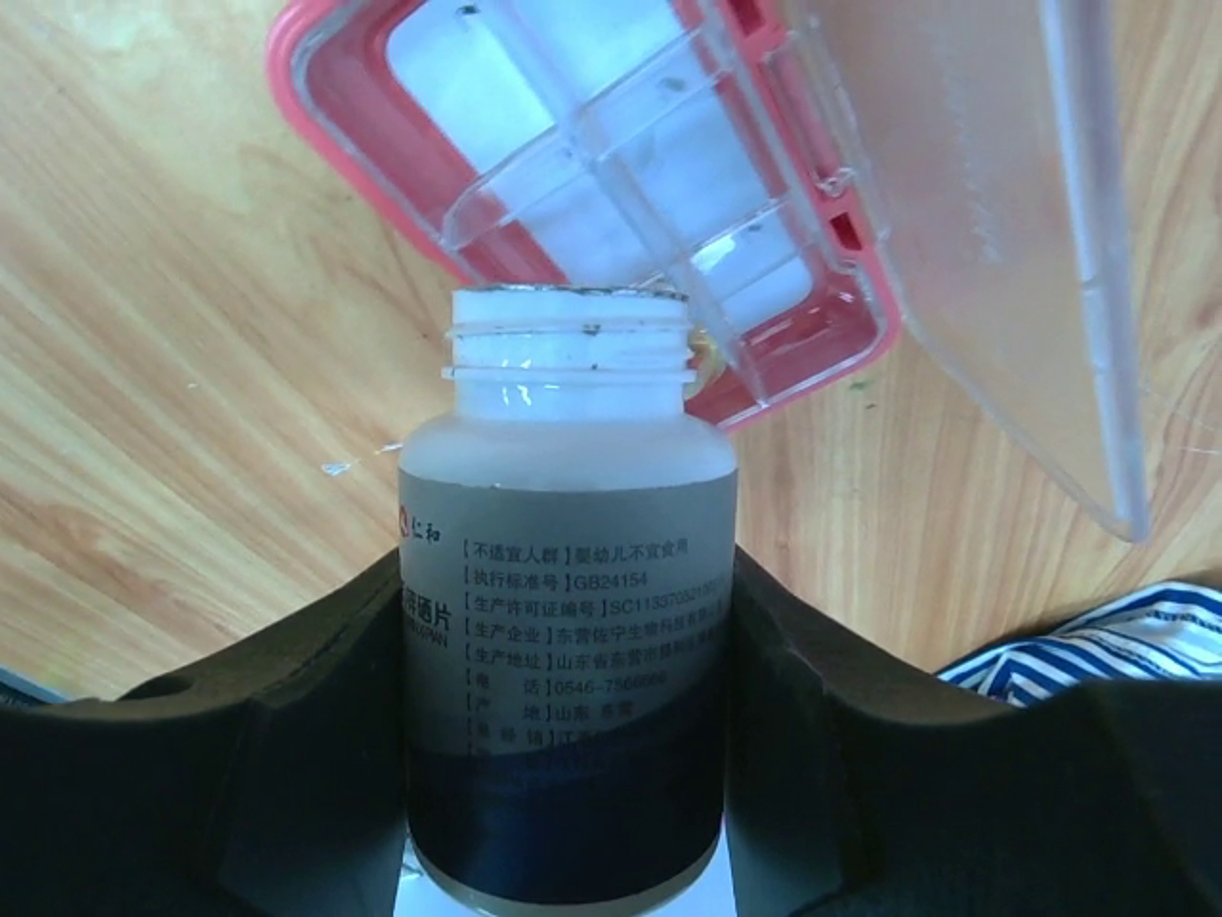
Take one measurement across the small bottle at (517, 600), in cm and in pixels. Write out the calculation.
Actual size ≈ 4.5 cm
Endpoints: (403, 597), (727, 607)
Apparent size = √((727 − 403)² + (607 − 597)²) = 324 px
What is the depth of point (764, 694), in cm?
8.9
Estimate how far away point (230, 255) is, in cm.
14.0
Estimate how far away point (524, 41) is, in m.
0.113
